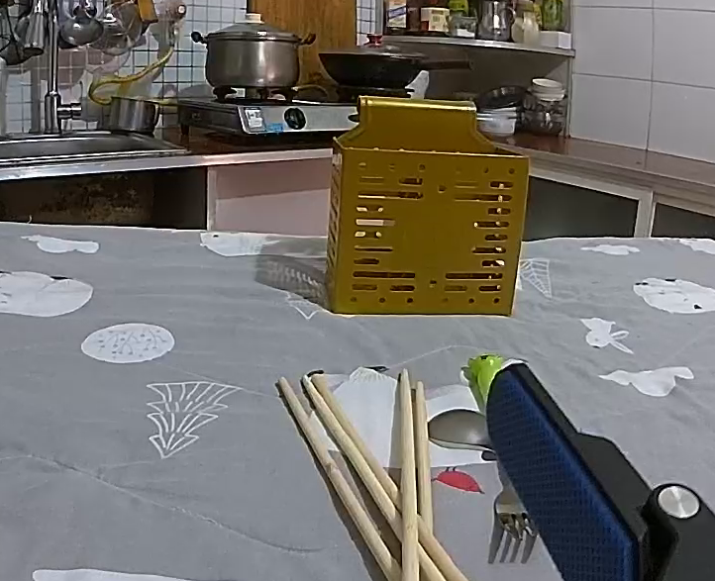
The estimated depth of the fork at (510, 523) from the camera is 0.259 m.
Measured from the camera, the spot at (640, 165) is 1.530 m away.
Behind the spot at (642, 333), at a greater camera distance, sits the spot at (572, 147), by 1.291 m.
